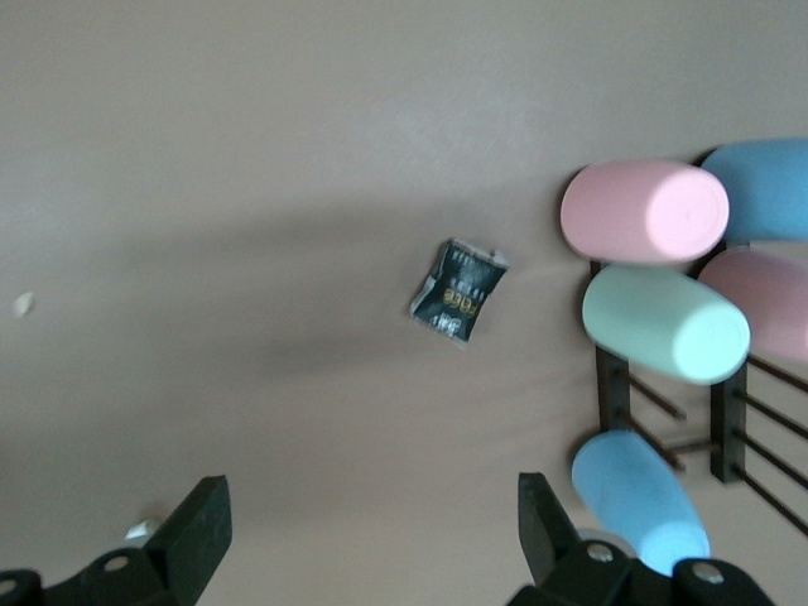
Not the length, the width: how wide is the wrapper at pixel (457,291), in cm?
A grasp on the wrapper at pixel (457,291) requires a jaw opening of about 5.1 centimetres.
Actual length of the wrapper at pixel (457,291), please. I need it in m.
The longest measurement of the wrapper at pixel (457,291) is around 0.073 metres.
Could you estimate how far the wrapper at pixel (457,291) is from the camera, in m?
From the viewpoint of this photo, the wrapper at pixel (457,291) is 0.397 metres away.
